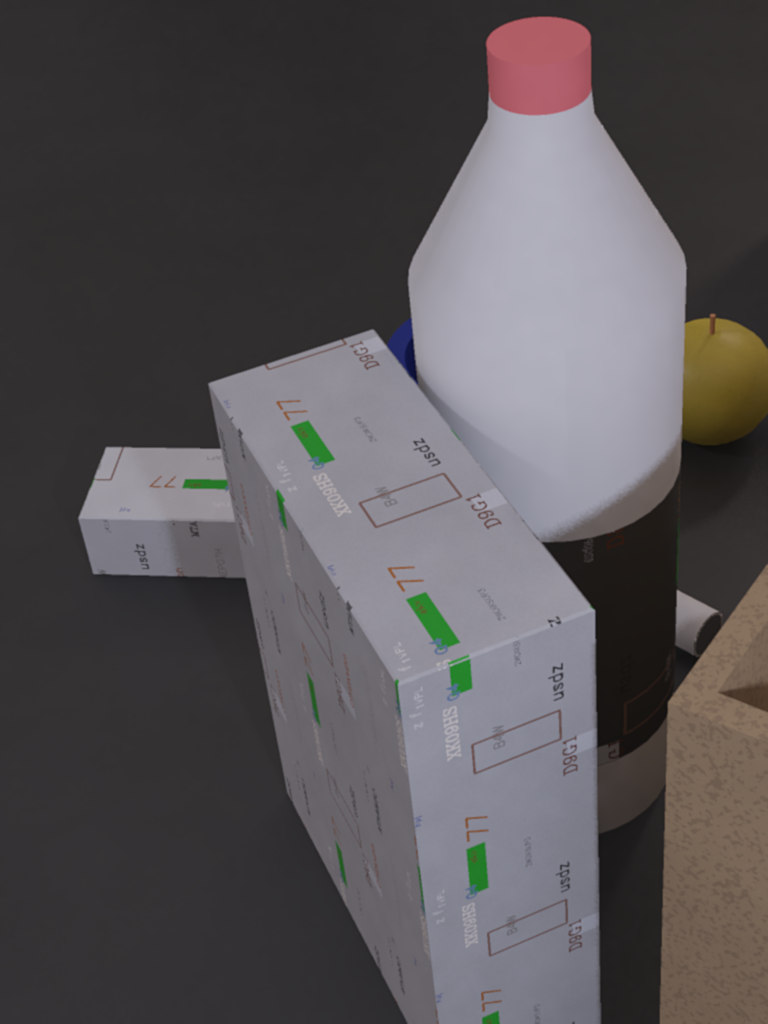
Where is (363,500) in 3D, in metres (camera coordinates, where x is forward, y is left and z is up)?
(0.519, 0.006, 0.003)

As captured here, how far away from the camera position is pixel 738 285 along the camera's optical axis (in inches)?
37.22

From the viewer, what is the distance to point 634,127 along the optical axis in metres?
1.082

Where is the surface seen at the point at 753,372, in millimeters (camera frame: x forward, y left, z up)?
(812, -171, 65)

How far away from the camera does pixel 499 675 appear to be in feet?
1.564

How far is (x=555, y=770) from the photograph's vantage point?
51.2cm

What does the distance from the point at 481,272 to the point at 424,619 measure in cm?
11.3

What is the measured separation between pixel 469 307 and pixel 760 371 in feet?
1.051

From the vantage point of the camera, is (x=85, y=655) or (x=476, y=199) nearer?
(x=476, y=199)

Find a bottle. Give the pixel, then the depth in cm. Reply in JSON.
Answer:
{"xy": [569, 371], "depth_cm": 53.0}

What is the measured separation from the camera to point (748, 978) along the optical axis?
484 mm

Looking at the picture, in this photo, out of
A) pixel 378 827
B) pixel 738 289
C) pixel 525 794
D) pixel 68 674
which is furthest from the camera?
pixel 738 289

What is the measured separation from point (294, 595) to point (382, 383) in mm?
73

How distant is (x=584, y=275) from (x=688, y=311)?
0.425m

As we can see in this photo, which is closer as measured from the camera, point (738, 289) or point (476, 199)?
point (476, 199)

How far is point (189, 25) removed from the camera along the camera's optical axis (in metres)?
1.246

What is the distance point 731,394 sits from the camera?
31.86 inches

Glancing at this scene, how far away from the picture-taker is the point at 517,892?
54.1 centimetres
